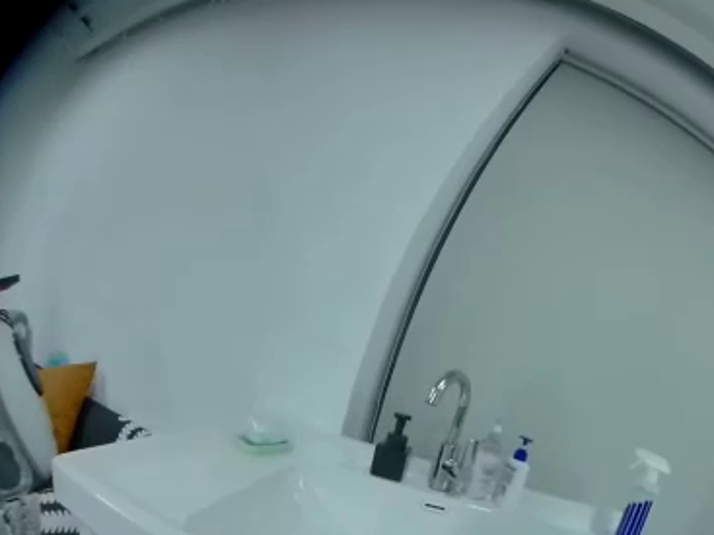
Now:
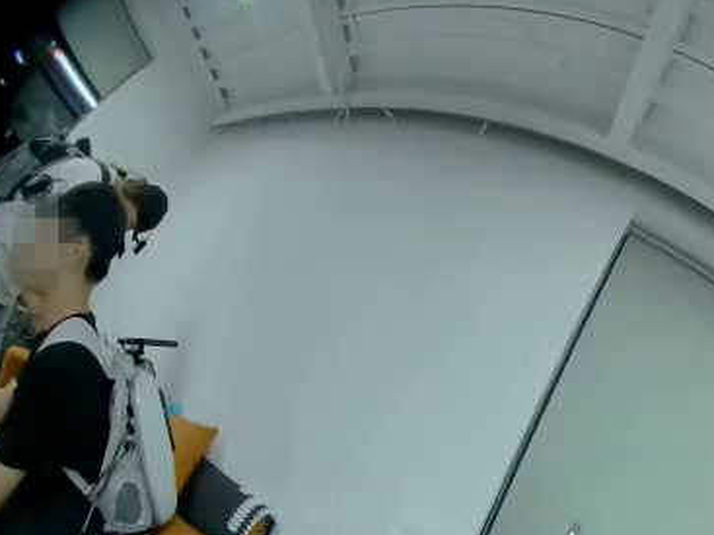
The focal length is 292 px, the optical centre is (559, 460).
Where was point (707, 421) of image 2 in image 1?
[654, 270]
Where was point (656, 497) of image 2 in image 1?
[588, 358]
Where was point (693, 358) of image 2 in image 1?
[638, 197]
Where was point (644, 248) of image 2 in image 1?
[579, 77]
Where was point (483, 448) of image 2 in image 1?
[345, 300]
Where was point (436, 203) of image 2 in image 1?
out of view
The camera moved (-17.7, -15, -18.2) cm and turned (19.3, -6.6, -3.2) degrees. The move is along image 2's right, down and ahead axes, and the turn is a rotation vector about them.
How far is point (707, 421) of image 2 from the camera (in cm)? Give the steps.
Same point in image 1: (654, 270)
Lens distortion: too large to triangulate
Depth ≈ 123.5 cm
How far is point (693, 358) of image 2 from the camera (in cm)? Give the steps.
Same point in image 1: (638, 197)
Lens distortion: too large to triangulate
Depth ≈ 126.4 cm
